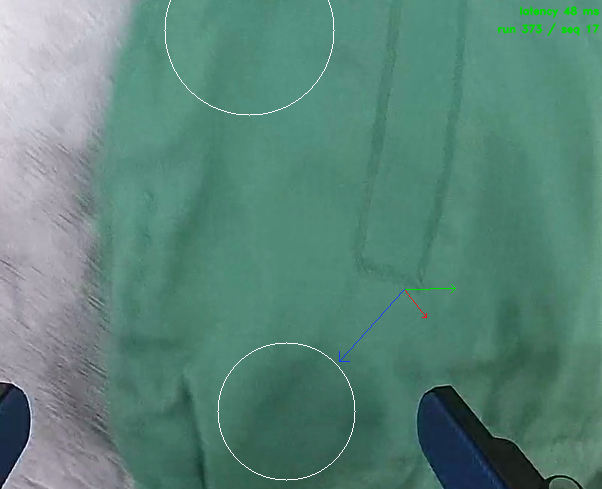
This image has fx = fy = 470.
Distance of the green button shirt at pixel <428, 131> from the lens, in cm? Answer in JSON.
{"result_cm": 18.9}
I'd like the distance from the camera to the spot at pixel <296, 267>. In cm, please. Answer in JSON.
{"result_cm": 17.8}
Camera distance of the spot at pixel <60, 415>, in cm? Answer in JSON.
{"result_cm": 17.3}
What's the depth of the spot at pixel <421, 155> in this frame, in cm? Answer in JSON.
{"result_cm": 18.9}
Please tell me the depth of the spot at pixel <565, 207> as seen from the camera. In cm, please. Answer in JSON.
{"result_cm": 20.7}
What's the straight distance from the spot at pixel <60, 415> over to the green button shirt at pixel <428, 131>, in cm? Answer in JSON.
{"result_cm": 20.0}
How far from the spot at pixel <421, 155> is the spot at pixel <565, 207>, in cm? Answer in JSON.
{"result_cm": 8.7}
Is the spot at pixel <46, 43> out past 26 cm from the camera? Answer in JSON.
{"result": false}
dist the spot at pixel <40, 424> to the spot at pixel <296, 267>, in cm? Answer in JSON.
{"result_cm": 13.1}
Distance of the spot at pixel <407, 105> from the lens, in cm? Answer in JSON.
{"result_cm": 18.6}
